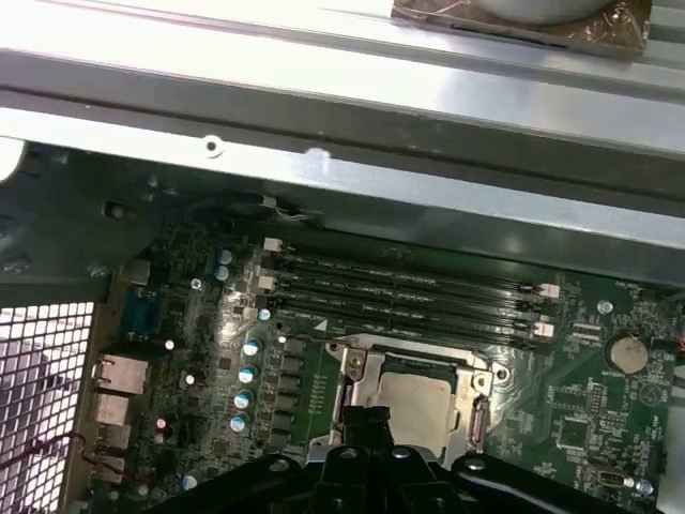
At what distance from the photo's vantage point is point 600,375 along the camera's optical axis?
0.234 meters

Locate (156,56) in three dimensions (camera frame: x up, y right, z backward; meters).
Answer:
(0.131, -0.117, -0.269)

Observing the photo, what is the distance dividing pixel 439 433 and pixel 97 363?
178 millimetres

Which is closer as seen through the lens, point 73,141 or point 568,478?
point 73,141

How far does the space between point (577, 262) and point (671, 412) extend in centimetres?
11.8

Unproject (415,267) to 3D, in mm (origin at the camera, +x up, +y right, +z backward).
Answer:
(-3, 42, -236)

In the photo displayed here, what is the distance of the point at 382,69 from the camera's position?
0.268m

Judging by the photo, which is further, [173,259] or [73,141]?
[173,259]

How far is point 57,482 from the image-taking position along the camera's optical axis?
195 millimetres

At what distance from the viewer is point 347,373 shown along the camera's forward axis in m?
0.232

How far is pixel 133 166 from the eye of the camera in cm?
15.4

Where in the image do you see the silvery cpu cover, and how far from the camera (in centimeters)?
(354,369), 23.0 centimeters

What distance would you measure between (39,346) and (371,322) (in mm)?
154

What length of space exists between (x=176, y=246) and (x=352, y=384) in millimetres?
125

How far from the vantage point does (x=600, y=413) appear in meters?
0.233

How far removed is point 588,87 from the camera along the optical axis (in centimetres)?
26.5

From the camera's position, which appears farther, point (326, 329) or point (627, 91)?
point (627, 91)

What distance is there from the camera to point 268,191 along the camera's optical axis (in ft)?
0.605
